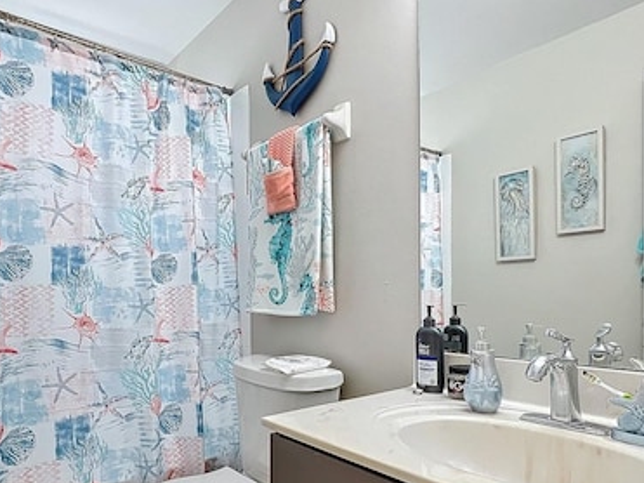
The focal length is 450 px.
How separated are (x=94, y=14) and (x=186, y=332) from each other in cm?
151

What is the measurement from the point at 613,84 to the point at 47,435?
1814mm

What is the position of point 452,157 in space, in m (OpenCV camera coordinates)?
(0.34, -0.21, 1.30)

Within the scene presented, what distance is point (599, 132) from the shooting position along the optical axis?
1.07 meters

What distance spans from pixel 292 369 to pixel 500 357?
0.57 meters

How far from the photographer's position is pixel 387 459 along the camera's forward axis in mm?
708

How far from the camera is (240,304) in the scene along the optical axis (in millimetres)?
1929

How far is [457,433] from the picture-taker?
37.8 inches

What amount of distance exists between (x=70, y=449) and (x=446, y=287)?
1.34 meters

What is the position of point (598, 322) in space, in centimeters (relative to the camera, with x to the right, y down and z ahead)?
(58, 18, 102)

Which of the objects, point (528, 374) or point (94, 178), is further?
point (94, 178)

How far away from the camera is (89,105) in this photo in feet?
5.27

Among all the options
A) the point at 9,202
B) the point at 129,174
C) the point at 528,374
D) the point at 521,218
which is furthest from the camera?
the point at 129,174

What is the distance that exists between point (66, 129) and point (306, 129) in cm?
84

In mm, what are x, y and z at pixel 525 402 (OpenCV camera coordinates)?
(469, 384, 1071)

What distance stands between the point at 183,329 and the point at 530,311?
47.5 inches

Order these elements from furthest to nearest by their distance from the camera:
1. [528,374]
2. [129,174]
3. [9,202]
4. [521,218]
[129,174]
[9,202]
[521,218]
[528,374]

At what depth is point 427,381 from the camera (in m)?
1.17

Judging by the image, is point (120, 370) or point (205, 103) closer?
point (120, 370)

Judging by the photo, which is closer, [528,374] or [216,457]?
[528,374]

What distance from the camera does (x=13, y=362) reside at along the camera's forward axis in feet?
4.29

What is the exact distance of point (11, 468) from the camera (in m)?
1.26

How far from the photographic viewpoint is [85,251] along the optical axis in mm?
1512
